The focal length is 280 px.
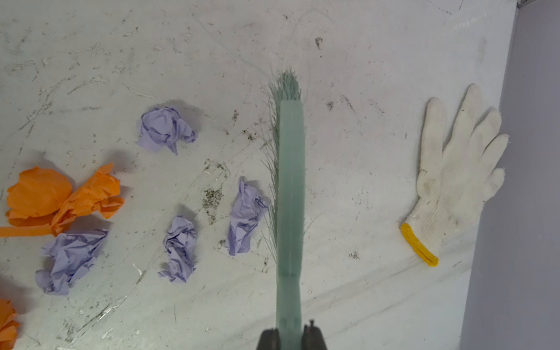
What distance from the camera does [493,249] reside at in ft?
1.356

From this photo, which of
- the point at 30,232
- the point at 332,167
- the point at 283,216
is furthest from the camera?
the point at 332,167

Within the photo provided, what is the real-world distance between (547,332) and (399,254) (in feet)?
0.724

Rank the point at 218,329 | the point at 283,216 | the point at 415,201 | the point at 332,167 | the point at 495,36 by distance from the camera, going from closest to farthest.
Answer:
the point at 283,216, the point at 218,329, the point at 332,167, the point at 415,201, the point at 495,36

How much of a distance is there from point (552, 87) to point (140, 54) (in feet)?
1.700

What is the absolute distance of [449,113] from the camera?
34.2 cm

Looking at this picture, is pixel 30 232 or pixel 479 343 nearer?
pixel 30 232

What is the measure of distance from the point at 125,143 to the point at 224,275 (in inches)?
4.91

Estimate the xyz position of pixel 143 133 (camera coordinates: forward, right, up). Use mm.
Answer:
(216, -101, 29)

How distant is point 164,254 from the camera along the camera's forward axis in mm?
225

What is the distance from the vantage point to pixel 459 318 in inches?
14.03

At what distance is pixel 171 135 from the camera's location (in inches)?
8.76

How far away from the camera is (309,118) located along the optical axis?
10.64 inches

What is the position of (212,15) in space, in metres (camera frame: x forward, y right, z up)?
(0.235, -0.055, 0.121)

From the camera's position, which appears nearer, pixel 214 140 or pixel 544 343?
pixel 214 140

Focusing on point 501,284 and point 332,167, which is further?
point 501,284

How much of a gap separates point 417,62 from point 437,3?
2.94 inches

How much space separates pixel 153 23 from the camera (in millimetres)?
220

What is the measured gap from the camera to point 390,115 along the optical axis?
0.308 meters

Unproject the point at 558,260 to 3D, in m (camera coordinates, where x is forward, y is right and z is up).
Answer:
(0.344, 0.350, -0.100)

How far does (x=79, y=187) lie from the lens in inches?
8.03

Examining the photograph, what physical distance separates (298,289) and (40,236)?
7.77 inches

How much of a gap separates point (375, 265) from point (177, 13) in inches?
11.36
